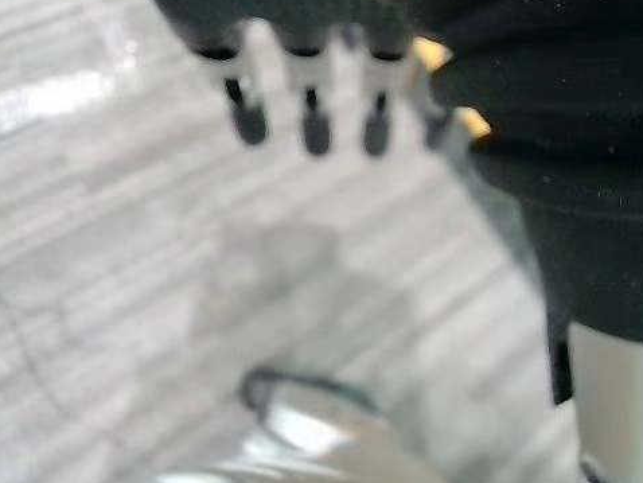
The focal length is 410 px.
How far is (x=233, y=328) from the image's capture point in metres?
0.560

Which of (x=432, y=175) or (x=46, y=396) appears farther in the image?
(x=432, y=175)

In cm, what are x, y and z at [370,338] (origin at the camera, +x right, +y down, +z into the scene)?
(7.1, 13.7, 58.2)

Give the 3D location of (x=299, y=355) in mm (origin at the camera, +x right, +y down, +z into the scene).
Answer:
(-29, 156, 563)

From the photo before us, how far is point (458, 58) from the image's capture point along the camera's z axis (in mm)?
67

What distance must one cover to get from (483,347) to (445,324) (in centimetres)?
6.4

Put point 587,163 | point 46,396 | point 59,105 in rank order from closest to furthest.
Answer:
1. point 587,163
2. point 46,396
3. point 59,105

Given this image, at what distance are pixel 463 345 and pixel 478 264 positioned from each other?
0.414 feet

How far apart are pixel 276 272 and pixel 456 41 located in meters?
0.533

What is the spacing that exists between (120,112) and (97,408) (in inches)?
16.01

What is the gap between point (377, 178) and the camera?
25.45 inches

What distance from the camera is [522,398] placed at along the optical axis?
592mm

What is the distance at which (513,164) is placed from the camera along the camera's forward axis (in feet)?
0.226

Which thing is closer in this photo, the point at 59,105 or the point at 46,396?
the point at 46,396

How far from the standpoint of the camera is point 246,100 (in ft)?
0.539

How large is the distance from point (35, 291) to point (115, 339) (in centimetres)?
11.7

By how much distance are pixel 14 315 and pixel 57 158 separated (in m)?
0.216

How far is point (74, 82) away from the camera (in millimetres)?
613

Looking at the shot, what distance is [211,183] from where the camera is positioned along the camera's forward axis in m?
0.605

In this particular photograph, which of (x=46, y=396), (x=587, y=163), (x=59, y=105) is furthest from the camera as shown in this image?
(x=59, y=105)

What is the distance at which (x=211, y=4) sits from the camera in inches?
3.62

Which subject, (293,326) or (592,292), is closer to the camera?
(592,292)

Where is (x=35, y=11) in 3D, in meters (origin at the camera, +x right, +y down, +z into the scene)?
(-0.437, -0.353, 0.633)
